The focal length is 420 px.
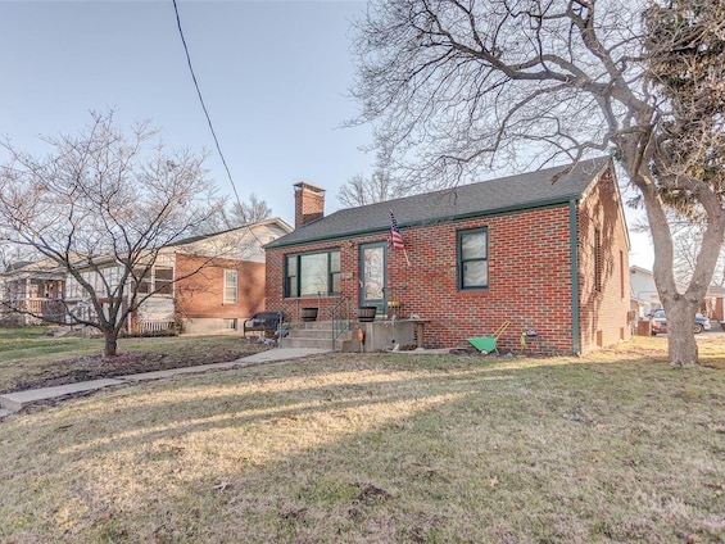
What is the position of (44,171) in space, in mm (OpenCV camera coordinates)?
(-6307, -1995, 8160)

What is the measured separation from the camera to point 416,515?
8.33 ft

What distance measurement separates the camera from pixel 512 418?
4.37 m

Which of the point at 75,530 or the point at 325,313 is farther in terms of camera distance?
the point at 325,313

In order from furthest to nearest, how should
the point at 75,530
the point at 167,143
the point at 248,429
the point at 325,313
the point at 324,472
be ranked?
the point at 325,313 > the point at 167,143 > the point at 248,429 > the point at 324,472 > the point at 75,530

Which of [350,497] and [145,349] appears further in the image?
[145,349]

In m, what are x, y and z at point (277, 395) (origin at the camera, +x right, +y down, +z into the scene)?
(-1.06, 1.54, 5.25)

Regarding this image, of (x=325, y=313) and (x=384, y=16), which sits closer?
(x=384, y=16)

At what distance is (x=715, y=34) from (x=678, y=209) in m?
7.67

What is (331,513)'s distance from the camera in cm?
256

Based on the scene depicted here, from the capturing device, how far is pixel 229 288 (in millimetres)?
19446

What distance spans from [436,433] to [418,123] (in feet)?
25.4

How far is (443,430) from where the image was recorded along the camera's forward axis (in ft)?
13.1

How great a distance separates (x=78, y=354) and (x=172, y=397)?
614cm

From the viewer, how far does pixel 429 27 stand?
899 centimetres

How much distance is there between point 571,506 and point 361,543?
133cm

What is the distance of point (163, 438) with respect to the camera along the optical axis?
378 cm

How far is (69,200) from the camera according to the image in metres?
8.22

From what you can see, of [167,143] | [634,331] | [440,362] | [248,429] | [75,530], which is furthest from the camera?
[634,331]

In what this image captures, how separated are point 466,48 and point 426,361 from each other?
652 cm

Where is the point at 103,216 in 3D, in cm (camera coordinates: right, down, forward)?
(-540, -116, 863)

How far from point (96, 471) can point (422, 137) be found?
8759 mm

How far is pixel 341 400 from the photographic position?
5.03 m
